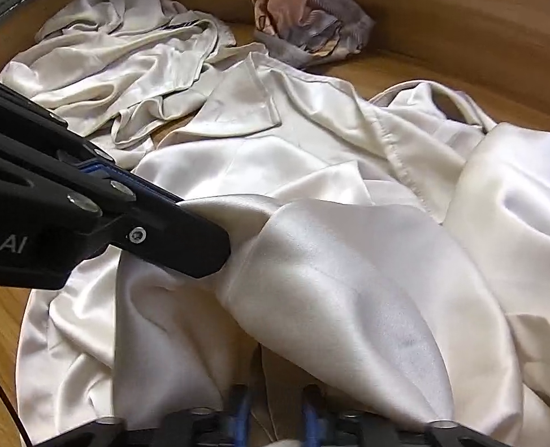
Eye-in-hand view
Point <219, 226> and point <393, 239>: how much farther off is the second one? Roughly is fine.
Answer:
Estimated 9 cm.
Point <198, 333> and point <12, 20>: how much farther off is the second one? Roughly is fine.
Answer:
Estimated 43 cm.
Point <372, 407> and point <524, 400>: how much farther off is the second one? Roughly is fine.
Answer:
Estimated 8 cm.
